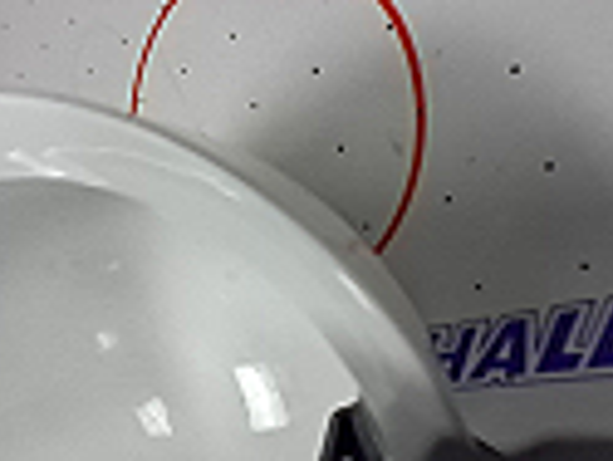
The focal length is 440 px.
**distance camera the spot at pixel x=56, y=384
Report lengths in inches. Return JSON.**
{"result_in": 6.4}

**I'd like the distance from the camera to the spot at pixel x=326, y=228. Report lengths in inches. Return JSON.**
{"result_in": 3.1}

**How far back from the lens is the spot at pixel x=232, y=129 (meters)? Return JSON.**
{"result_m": 0.151}

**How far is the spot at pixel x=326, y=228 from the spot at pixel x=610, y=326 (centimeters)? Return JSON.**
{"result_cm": 8.1}

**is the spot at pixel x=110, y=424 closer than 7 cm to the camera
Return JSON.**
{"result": false}

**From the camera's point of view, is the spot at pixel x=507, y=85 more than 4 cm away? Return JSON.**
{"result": true}

